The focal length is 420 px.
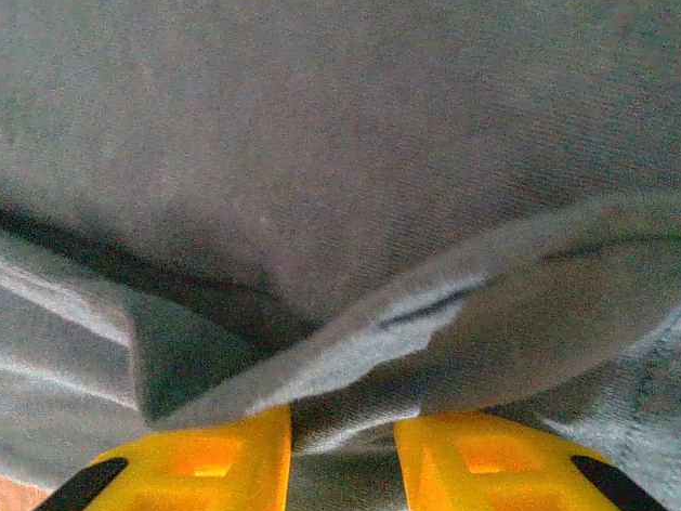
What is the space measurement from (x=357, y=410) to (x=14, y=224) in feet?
0.31

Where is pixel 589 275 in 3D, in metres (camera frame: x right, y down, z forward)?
(0.043, 0.003, 0.072)

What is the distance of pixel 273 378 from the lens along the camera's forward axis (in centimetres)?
8.5

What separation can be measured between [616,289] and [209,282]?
82 mm

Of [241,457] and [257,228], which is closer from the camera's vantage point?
[241,457]

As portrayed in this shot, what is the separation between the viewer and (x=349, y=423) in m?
0.09

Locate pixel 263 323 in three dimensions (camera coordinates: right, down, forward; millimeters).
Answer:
(-17, 15, 95)

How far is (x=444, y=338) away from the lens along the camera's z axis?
8.3cm

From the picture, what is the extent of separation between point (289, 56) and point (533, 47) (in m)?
0.04

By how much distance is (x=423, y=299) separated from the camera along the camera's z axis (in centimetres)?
8.0

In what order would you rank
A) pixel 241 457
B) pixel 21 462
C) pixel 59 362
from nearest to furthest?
1. pixel 241 457
2. pixel 59 362
3. pixel 21 462

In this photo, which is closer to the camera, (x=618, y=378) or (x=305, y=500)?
(x=618, y=378)

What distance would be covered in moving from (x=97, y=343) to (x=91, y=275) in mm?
22

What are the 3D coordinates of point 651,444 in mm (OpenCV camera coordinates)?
(57, 35, 77)

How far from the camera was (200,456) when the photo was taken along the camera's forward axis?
7.1 centimetres

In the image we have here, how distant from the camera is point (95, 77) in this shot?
0.293ft

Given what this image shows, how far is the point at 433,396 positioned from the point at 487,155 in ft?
0.16

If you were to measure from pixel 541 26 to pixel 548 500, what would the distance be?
0.229 feet

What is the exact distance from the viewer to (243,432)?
0.07m

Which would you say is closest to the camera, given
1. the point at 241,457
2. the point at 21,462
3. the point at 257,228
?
the point at 241,457

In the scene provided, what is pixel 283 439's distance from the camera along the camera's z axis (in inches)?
3.15

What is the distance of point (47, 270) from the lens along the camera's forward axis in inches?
4.11

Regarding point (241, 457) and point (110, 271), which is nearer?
point (241, 457)
